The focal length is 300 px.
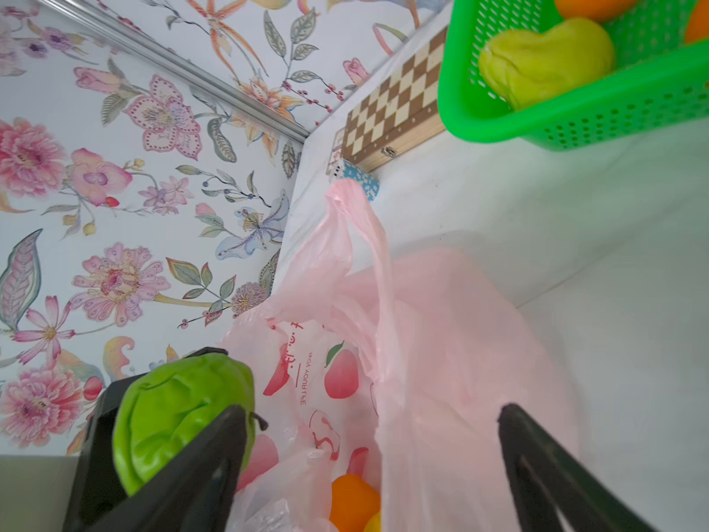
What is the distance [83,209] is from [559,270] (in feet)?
2.57

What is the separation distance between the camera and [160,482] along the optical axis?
68 mm

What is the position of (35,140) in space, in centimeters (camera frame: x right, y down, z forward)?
(-58.4, -21.6, 56.3)

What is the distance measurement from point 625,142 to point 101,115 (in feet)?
2.78

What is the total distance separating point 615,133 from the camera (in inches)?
7.59

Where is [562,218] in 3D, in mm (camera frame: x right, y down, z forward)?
(163, -35, 222)

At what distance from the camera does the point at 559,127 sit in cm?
18.4

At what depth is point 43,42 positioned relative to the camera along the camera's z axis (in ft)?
1.88

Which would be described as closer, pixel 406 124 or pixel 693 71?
pixel 693 71

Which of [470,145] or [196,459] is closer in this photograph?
[196,459]

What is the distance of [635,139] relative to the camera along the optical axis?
0.637ft

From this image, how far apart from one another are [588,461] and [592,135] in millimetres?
201

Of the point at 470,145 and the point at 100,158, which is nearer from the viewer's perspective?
the point at 470,145

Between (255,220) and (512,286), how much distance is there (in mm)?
675

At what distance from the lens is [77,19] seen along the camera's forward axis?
595mm

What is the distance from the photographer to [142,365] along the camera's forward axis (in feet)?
2.08

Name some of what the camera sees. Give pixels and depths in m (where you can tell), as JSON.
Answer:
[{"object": "orange fruit", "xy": [352, 498]}, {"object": "green fruit", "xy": [174, 415], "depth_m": 0.155}]

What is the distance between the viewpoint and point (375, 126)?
0.44 m
